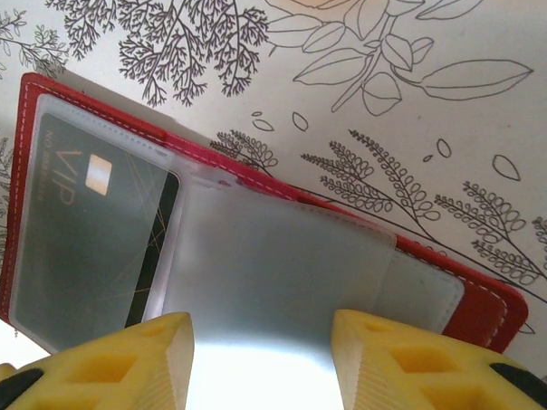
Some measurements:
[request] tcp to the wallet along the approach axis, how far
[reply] approx. 23 millimeters
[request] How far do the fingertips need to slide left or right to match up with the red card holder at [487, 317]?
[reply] right by 52 millimeters
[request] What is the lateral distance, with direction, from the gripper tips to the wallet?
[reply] left by 38 millimeters
